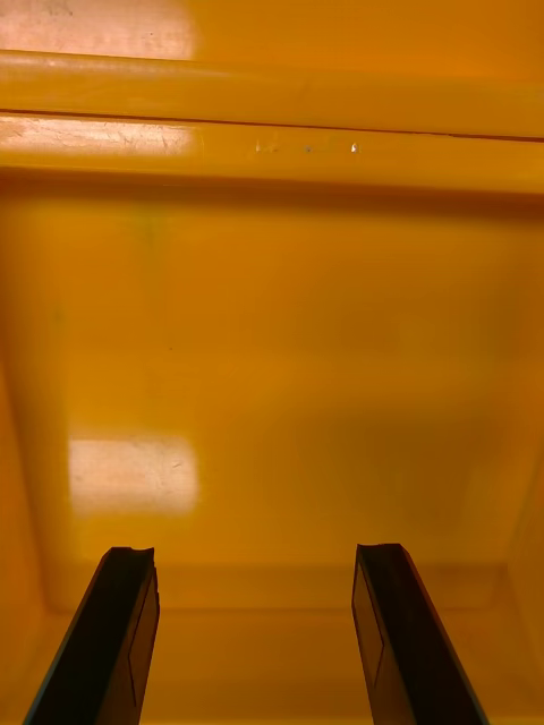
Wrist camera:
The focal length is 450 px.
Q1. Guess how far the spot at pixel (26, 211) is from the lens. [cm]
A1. Approximately 20.2 cm.

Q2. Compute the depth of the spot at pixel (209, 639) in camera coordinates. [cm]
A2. Approximately 28.0 cm.

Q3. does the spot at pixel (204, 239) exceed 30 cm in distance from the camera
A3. Nope.

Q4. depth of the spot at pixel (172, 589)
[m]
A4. Approximately 0.288 m.

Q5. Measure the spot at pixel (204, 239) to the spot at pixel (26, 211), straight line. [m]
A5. Approximately 0.082 m.

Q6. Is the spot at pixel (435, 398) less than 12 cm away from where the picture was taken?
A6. Nope.

